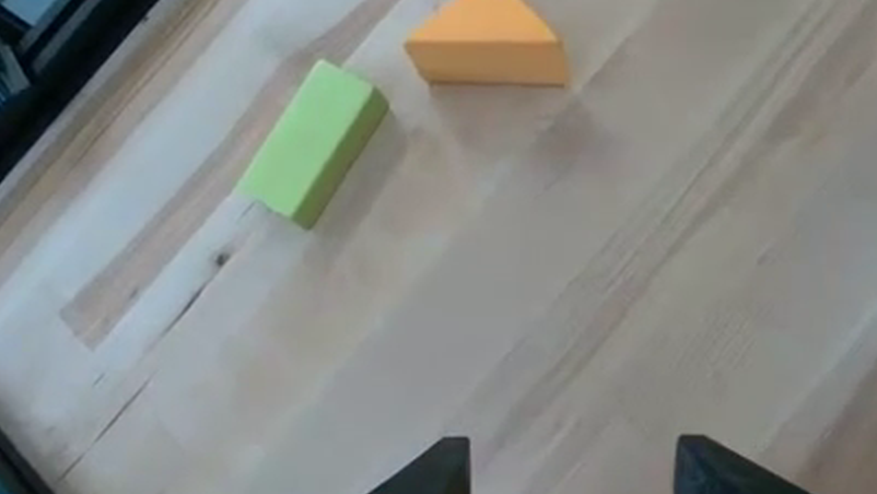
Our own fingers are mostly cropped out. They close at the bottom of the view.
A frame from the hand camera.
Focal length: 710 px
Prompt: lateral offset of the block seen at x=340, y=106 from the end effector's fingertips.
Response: 80 millimeters to the left

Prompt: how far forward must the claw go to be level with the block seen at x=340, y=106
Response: 197 millimeters

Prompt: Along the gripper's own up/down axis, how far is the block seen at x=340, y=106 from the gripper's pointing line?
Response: 51 millimeters up

